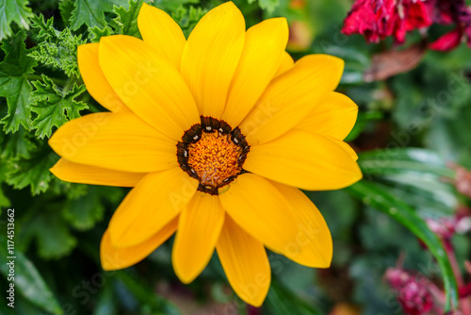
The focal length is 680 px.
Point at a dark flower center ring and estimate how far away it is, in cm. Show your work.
Position in the image: (212, 154)
Edges: (210, 117), (215, 194)
Apparent span = √((215 - 210)² + (194 - 117)²) = 77 px
Real span ≈ 2.0 cm
Depth = focal length × real span / apparent span = 680 × 2.0 / 77 = 17.7 cm
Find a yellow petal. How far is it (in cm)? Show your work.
Position in the image: (114, 143)
Edges: (53, 135), (175, 152)
Apparent span = √((175 - 53)² + (152 - 135)²) = 123 px
Real span ≈ 2.9 cm
Depth = focal length × real span / apparent span = 680 × 2.9 / 123 = 16.0 cm
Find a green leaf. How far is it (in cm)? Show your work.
Position in the image: (414, 226)
Edges: (365, 180), (457, 305)
Apparent span = √((457 - 365)² + (305 - 180)²) = 155 px
Real span ≈ 4.8 cm
Depth = focal length × real span / apparent span = 680 × 4.8 / 155 = 21.1 cm
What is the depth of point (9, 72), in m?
0.180
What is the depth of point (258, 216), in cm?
16.2
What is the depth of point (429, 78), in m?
0.267
